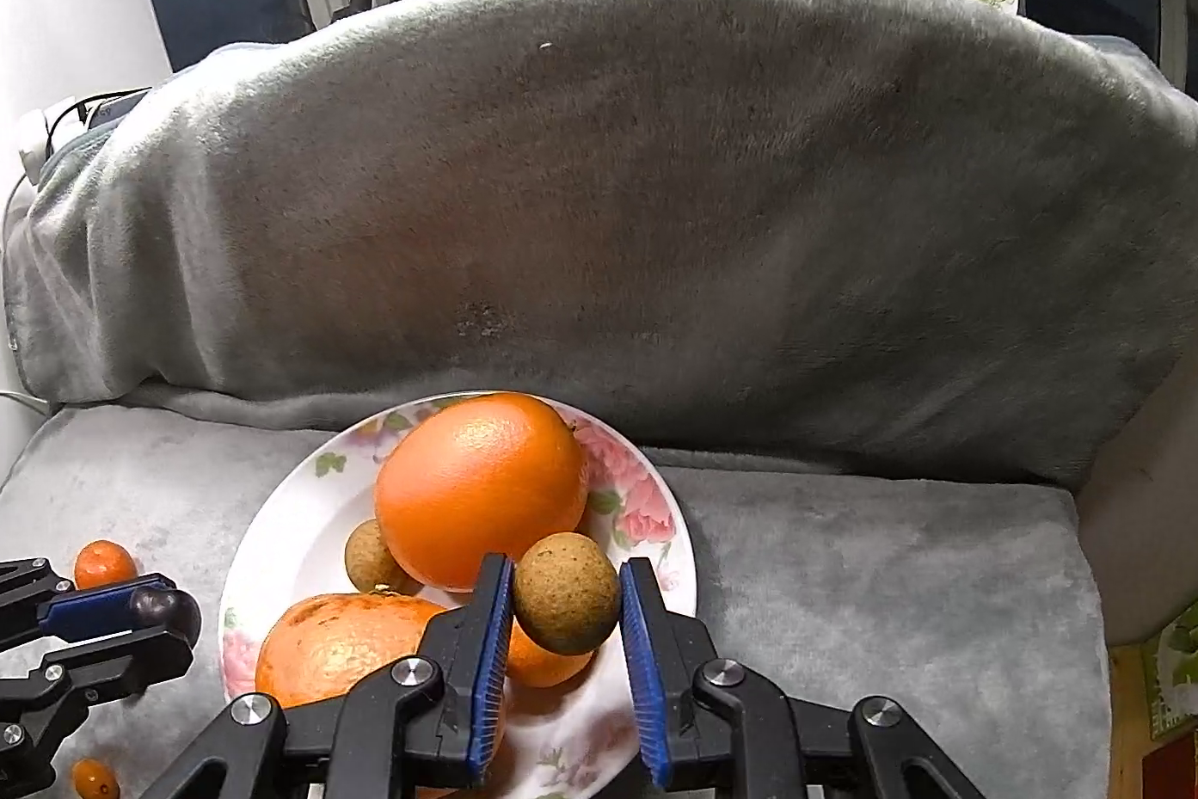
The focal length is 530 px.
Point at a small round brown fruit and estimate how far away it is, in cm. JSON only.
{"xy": [563, 579], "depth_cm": 10.9}
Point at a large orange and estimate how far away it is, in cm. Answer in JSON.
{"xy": [492, 474], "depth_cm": 15.6}
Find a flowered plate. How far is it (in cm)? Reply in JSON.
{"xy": [568, 738], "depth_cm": 14.0}
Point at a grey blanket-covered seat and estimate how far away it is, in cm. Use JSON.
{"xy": [807, 225], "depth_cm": 14.1}
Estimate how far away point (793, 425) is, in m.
0.201
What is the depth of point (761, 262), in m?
0.156
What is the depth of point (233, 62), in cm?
16.2
